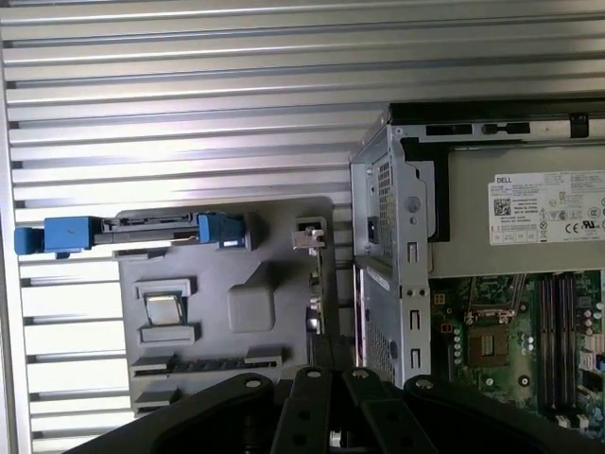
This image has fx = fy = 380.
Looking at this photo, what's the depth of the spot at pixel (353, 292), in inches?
14.9 inches

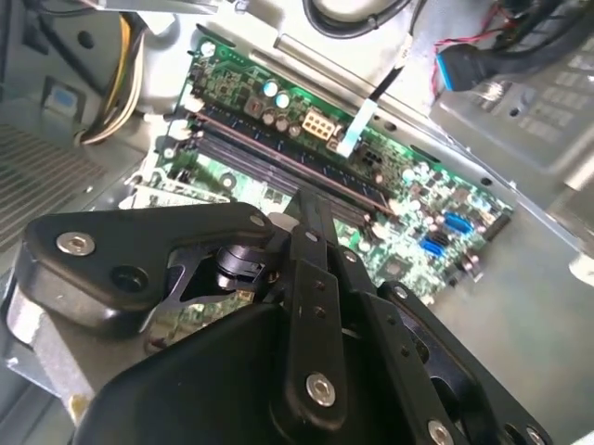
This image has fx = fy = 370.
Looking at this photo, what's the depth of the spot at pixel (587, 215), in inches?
4.6 inches

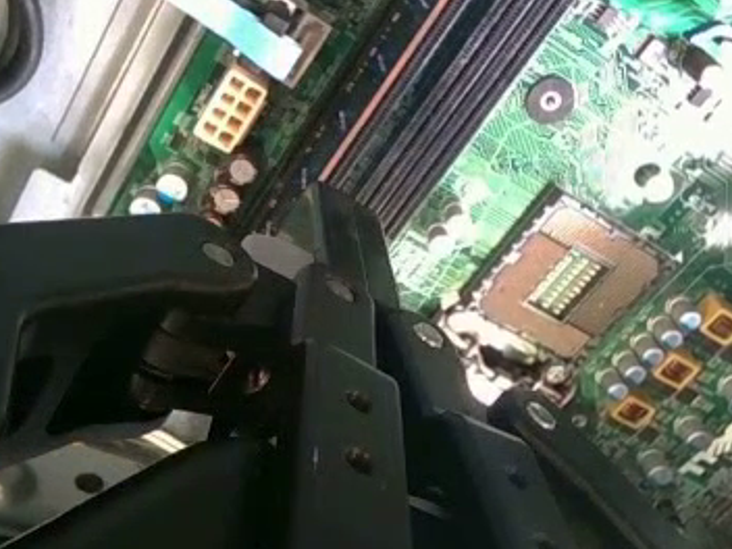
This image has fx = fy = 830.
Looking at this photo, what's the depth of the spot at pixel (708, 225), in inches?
9.0 inches

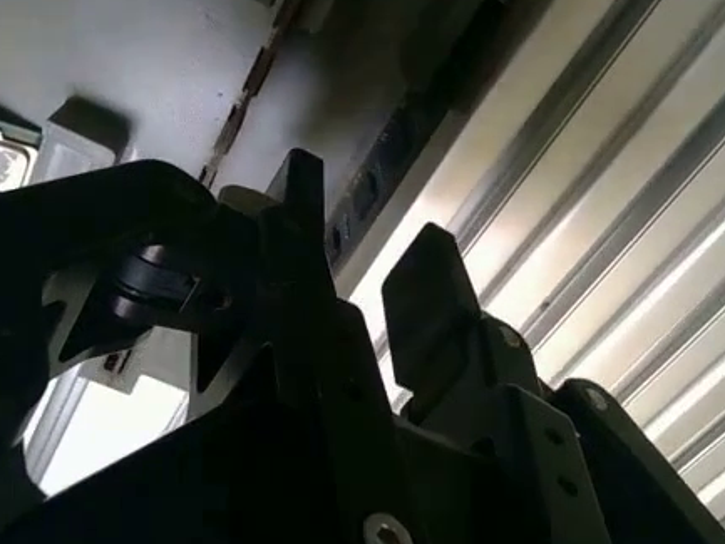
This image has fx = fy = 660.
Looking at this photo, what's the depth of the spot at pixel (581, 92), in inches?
6.6 inches

